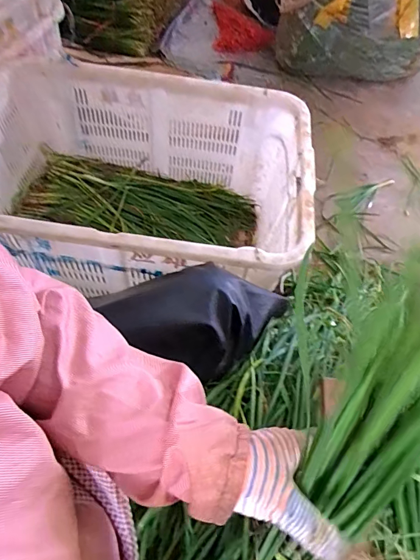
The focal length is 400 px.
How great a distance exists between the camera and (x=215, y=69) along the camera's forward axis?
153.7 centimetres

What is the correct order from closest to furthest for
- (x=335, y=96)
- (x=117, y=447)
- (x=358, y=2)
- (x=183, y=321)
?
(x=117, y=447), (x=183, y=321), (x=358, y=2), (x=335, y=96)

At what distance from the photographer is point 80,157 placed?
3.471 feet

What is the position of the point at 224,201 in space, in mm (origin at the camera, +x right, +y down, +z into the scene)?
(40, -220, 1114)

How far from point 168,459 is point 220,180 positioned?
907 mm

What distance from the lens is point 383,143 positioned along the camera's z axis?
1376 mm

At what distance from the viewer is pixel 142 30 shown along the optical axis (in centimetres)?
143.4

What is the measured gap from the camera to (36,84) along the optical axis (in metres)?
0.885

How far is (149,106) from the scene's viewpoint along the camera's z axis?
941 millimetres

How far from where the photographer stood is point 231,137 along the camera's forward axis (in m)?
0.999

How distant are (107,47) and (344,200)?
3.265 ft

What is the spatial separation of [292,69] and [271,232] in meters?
0.897

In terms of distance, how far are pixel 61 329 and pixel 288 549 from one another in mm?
252

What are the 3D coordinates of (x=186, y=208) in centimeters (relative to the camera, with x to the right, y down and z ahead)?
(-6.3, -19.1, 106.8)

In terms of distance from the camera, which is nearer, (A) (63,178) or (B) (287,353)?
(B) (287,353)

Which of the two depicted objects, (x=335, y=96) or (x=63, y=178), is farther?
(x=335, y=96)

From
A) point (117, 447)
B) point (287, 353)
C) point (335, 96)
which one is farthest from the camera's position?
point (335, 96)

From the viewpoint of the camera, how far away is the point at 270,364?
0.611 m

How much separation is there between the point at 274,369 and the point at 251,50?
147.3cm

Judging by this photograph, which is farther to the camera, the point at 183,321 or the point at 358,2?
the point at 358,2

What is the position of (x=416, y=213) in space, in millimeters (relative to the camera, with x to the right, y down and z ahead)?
(639, -206, 1241)

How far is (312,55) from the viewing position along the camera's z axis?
146.3 cm

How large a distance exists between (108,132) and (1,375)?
0.862 m
